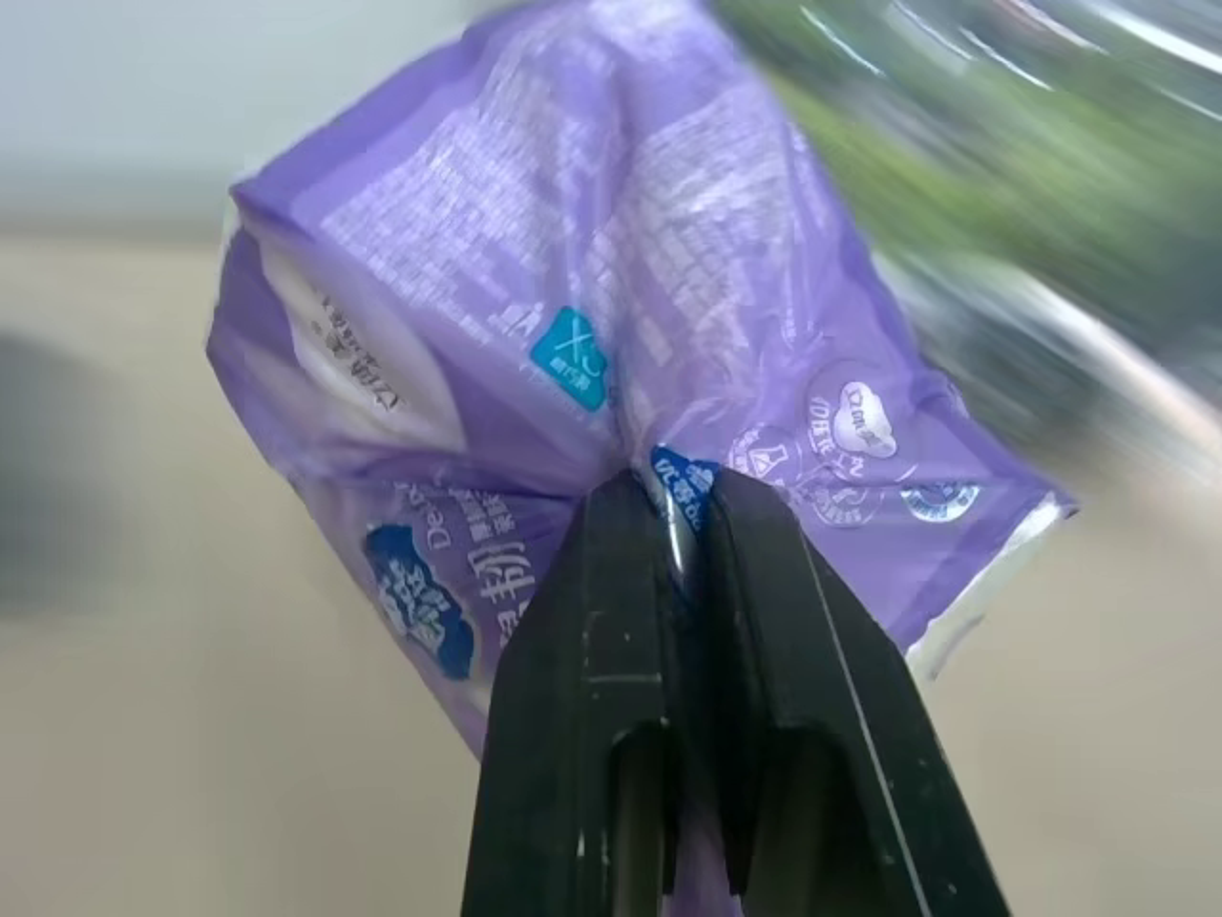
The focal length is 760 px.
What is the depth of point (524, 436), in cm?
10.0
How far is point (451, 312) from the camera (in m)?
0.101
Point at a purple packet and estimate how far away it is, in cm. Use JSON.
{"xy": [566, 258], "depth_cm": 10.7}
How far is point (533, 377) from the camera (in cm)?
9.9
